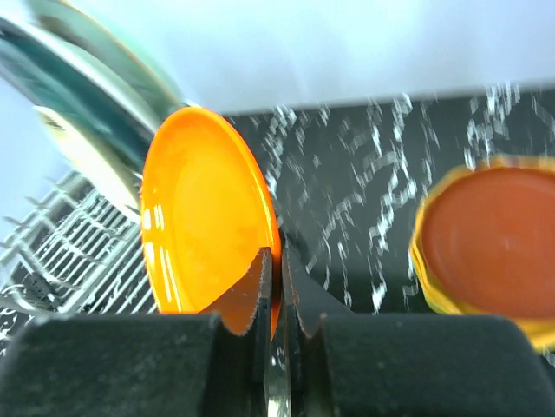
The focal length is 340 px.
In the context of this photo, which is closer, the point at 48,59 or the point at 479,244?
the point at 48,59

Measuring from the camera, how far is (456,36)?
461 mm

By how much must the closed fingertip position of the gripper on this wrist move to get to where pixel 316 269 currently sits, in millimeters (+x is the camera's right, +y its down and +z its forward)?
(50, 60, 319)

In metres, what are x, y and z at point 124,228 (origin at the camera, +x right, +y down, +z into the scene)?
(-0.298, 0.030, 0.644)

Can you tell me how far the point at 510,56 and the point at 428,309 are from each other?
369 millimetres

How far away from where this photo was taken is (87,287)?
0.591 m

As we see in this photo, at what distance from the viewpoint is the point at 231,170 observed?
16.9 cm

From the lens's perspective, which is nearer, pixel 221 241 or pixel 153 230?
pixel 221 241

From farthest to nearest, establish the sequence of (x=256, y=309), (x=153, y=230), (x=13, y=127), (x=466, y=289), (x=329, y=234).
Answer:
1. (x=13, y=127)
2. (x=329, y=234)
3. (x=466, y=289)
4. (x=153, y=230)
5. (x=256, y=309)

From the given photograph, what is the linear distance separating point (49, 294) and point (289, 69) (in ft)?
1.939

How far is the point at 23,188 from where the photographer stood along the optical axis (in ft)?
2.550

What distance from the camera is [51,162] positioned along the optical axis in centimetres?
83.1

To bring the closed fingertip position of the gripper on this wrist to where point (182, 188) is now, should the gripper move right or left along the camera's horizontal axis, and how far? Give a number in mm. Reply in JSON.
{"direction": "left", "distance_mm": 59}

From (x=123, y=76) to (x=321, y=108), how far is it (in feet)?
1.405

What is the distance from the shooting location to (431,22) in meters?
0.451

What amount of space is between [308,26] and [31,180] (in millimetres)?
722

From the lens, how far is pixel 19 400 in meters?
0.029

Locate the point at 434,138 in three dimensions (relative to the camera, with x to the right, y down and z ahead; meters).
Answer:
(0.232, -0.111, 0.510)

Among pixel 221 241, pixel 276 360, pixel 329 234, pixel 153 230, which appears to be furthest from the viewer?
pixel 329 234

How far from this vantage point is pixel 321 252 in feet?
1.572

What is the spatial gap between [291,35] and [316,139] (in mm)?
169

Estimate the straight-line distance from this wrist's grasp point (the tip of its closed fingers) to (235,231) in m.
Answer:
0.036

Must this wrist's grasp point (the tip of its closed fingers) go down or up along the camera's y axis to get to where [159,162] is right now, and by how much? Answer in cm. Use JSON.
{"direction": "up", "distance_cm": 5.0}

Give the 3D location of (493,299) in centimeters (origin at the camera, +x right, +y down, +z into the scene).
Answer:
(21.1, 8.6, 33.3)

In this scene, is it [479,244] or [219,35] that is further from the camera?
[219,35]

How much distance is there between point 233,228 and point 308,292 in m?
0.090

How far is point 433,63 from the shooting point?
50.4 centimetres
